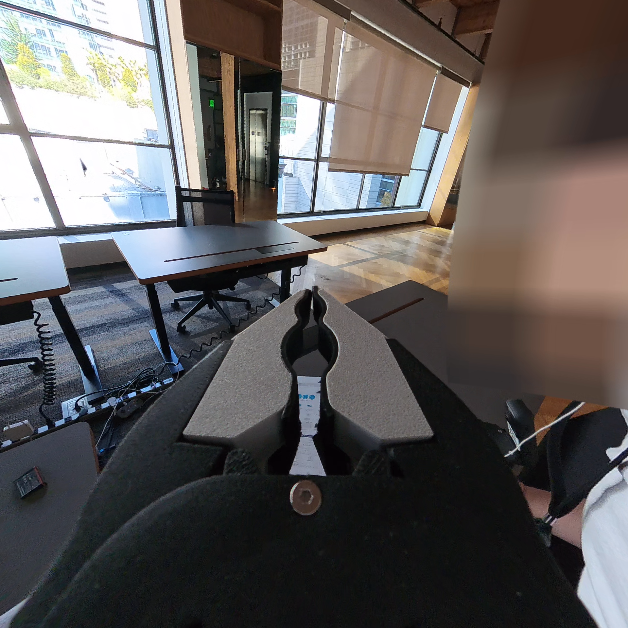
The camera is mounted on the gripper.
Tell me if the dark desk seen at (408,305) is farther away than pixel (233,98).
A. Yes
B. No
B.

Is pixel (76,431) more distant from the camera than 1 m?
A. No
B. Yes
A.

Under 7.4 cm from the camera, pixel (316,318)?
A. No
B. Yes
A.

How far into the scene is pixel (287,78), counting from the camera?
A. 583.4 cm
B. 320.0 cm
B.

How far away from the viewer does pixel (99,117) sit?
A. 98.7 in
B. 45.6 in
A.

